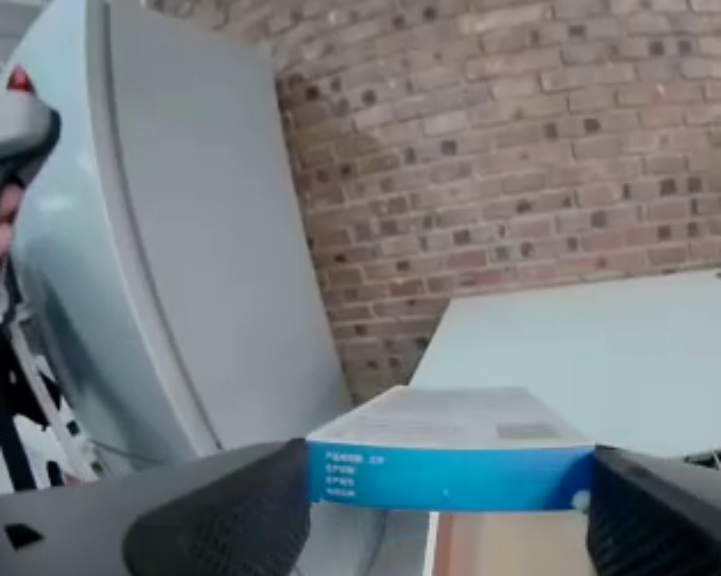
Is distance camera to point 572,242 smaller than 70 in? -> Yes
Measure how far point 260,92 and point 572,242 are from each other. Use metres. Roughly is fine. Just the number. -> 0.87
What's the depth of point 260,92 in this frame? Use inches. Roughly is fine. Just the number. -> 32
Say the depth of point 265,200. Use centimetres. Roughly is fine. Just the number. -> 81
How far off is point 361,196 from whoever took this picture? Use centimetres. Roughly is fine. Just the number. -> 93
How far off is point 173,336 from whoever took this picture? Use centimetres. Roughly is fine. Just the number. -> 56
